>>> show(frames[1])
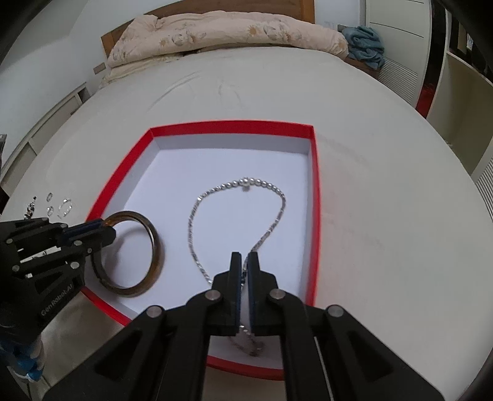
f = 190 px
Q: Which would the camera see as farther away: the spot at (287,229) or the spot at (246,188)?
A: the spot at (246,188)
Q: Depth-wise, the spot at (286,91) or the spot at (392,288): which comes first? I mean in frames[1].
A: the spot at (392,288)
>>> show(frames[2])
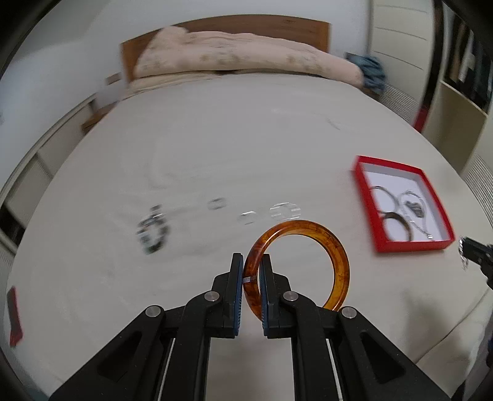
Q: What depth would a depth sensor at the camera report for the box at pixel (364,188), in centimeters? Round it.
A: 31 centimetres
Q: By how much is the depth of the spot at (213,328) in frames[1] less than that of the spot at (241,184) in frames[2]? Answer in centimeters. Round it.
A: 28 centimetres
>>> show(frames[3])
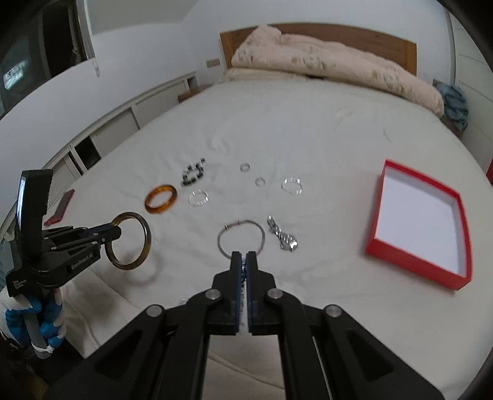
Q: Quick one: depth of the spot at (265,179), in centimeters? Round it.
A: 35 centimetres
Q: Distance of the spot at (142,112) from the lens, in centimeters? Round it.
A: 135 centimetres
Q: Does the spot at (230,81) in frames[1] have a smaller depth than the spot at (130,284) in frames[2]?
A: no
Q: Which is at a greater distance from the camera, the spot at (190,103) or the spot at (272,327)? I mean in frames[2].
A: the spot at (190,103)
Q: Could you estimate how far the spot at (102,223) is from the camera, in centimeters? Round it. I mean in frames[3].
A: 36 centimetres
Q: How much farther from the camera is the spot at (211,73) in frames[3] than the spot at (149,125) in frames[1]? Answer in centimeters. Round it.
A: 138 centimetres
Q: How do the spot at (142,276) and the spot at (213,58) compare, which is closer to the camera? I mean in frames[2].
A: the spot at (142,276)
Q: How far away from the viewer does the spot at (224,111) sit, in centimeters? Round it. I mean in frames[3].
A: 69 centimetres
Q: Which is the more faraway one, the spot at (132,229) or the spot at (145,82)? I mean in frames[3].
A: the spot at (145,82)
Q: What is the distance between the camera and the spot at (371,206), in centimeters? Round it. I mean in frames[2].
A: 28 centimetres
